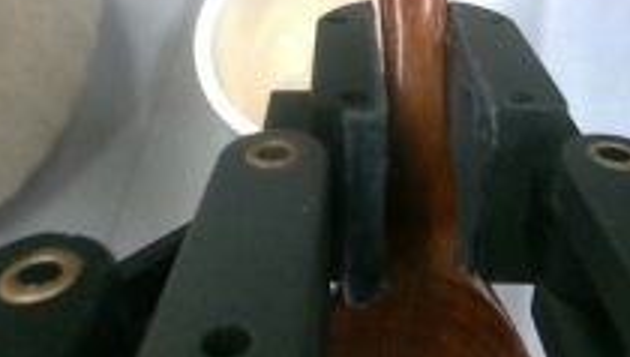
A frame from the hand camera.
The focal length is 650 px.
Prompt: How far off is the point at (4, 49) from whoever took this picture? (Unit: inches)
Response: 6.9in.

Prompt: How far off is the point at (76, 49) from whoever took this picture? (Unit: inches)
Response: 8.3in.

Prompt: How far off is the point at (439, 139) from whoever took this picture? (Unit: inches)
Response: 4.0in.

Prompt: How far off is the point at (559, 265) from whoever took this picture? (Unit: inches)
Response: 3.1in.

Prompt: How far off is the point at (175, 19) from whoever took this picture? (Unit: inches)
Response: 9.6in.

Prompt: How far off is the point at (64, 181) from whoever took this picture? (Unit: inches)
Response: 9.1in.

